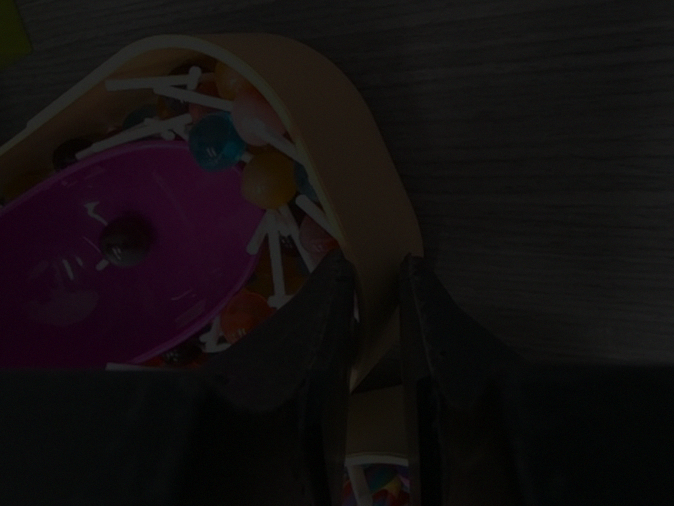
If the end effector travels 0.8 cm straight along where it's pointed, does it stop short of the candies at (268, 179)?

Yes.

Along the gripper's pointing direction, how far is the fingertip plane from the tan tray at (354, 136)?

2.1 cm.

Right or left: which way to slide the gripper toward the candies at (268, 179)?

Left.

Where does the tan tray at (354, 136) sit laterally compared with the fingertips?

0.5 cm left.

